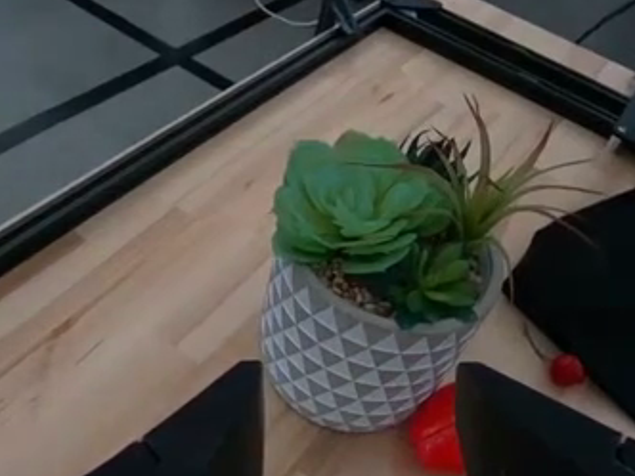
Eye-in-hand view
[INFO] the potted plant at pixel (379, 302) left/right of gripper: right
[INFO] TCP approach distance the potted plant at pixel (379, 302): 216 mm
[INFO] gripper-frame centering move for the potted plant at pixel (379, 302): 28 mm to the right, 66 mm down
